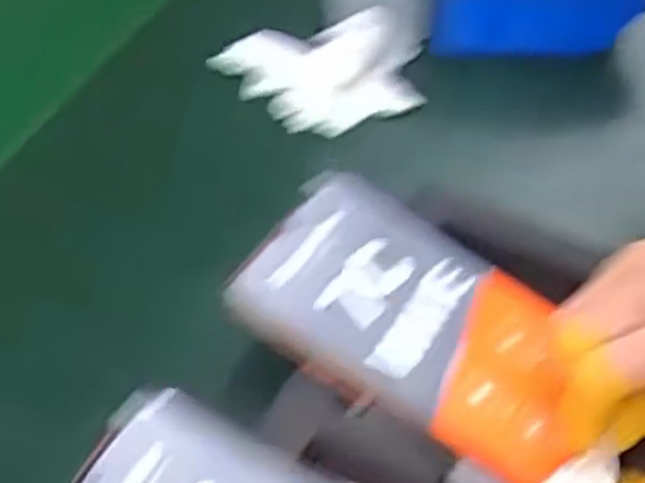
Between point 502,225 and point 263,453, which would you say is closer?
point 263,453

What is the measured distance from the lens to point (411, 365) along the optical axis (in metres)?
0.347

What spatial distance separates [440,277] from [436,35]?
0.612 feet

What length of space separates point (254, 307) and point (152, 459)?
0.066 m

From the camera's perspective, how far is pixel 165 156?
0.461 m

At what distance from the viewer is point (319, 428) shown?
337mm

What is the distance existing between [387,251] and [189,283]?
0.341 feet

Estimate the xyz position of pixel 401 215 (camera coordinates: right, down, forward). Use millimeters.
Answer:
(35, -11, 376)

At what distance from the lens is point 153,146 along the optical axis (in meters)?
0.463

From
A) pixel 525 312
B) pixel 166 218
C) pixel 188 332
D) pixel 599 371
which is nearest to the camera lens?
pixel 599 371

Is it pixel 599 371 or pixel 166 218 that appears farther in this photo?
pixel 166 218

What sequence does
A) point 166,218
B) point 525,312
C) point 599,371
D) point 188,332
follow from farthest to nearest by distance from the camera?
point 166,218
point 188,332
point 525,312
point 599,371

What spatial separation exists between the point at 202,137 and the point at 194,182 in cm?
2.7

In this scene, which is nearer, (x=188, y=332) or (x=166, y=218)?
(x=188, y=332)

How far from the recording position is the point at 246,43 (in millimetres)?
506

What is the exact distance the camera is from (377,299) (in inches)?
14.14

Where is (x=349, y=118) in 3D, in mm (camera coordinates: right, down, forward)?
(16, -67, 476)

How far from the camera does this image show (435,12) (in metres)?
0.482

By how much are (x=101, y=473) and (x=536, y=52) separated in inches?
12.87

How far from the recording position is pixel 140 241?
0.438 meters

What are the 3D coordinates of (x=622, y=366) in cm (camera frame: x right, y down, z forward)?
(10.6, 4.4, 30.0)

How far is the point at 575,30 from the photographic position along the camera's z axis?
1.579ft

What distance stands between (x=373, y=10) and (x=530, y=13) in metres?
0.089
